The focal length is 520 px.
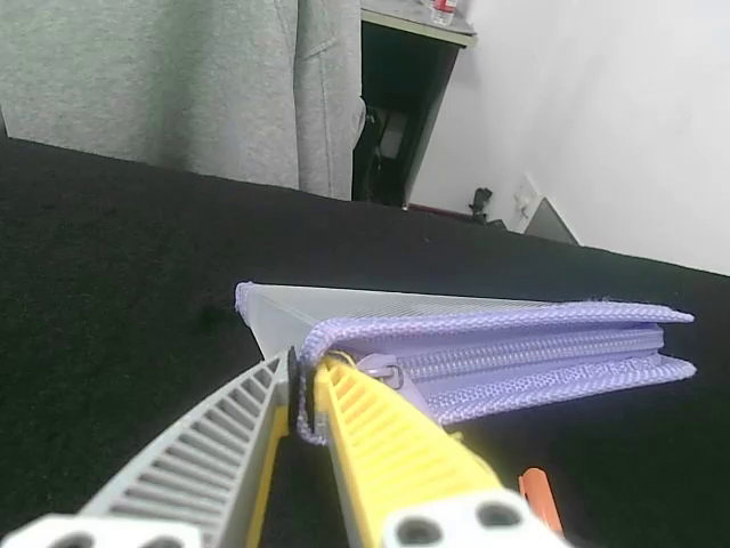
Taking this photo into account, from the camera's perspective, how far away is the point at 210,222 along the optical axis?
0.41m

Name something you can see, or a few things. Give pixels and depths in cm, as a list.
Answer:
- zipper slider [382, 370]: 14.6 cm

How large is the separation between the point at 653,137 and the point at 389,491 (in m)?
1.36

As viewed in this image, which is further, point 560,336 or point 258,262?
point 258,262

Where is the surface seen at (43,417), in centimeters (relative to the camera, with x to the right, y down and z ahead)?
(-14.6, 7.1, 24.7)

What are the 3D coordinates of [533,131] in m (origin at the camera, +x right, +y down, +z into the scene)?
(0.602, -0.452, 1.732)

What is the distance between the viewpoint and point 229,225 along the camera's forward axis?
407 millimetres

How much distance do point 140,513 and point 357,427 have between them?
43 mm

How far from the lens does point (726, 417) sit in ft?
1.18

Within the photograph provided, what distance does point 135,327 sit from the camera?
30.4cm

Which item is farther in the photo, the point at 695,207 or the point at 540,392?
the point at 695,207

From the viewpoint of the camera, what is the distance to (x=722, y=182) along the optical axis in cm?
98.5

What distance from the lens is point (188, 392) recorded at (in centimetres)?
27.6

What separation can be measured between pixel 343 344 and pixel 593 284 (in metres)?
0.38

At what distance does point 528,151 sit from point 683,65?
0.63 meters

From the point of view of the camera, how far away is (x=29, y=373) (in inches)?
10.38

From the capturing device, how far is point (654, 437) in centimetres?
32.8

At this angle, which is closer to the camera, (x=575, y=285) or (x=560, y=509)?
(x=560, y=509)
